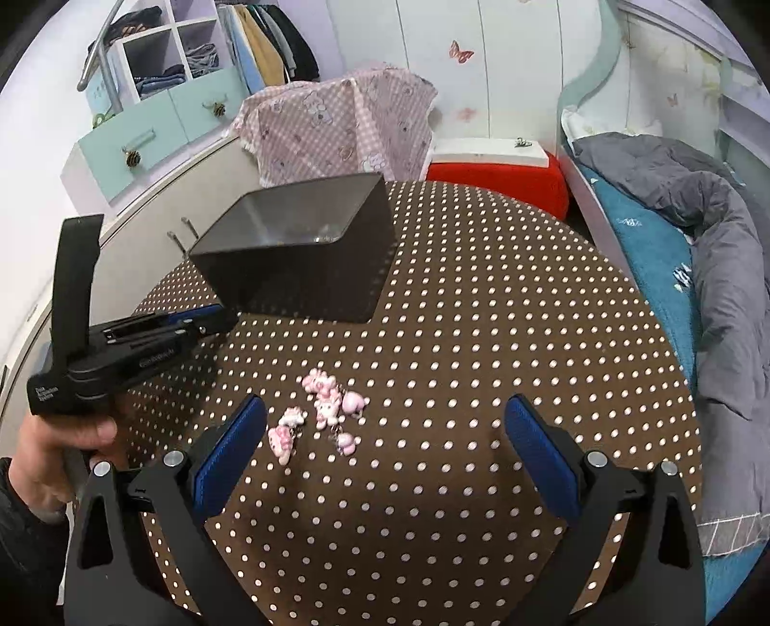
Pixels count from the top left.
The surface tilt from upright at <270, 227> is 89°.
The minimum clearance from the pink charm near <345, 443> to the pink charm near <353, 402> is 1.4 cm.
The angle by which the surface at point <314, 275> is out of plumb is 2°.
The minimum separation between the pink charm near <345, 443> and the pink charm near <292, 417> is 2.5 cm.
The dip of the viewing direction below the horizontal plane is 48°.
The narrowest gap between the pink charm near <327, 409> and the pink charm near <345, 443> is 1.0 cm.
